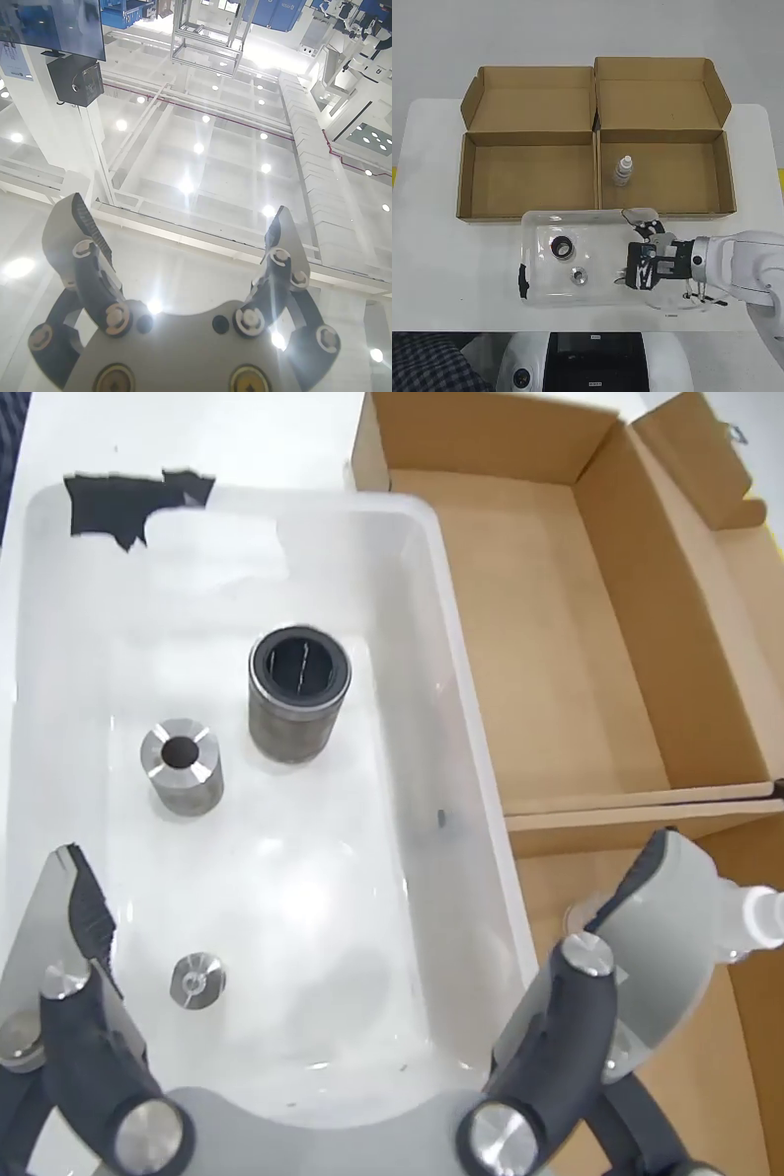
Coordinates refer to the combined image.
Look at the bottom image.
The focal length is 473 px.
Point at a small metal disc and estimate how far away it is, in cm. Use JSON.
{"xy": [199, 981], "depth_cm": 20.9}
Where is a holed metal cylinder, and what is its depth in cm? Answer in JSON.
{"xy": [183, 768], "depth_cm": 24.6}
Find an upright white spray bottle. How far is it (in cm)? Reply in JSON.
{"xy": [767, 913], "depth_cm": 18.1}
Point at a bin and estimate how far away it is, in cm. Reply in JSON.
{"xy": [466, 725], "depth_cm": 21.3}
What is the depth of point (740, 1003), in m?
0.295
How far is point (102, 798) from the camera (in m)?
0.267
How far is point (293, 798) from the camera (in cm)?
28.8
